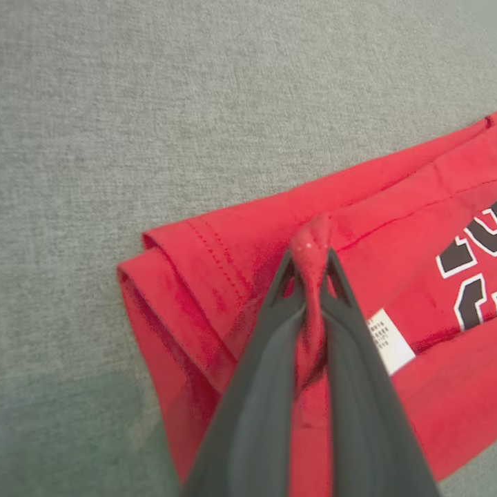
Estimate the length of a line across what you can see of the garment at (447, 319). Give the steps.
True size ≈ 15.2 cm
Edges: (391, 154), (490, 443)
Size in the image = √((490 − 391)² + (443 − 154)²) = 305 px
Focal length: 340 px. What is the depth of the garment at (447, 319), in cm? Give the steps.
Depth = focal length × true size / size in the image = 340 × 15.2 / 305 = 16.9 cm
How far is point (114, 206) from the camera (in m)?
0.109
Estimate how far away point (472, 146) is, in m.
0.196
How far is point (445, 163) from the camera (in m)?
0.183
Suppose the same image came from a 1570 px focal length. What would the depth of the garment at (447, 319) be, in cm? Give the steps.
Depth = focal length × true size / size in the image = 1570 × 15.2 / 305 = 78.2 cm
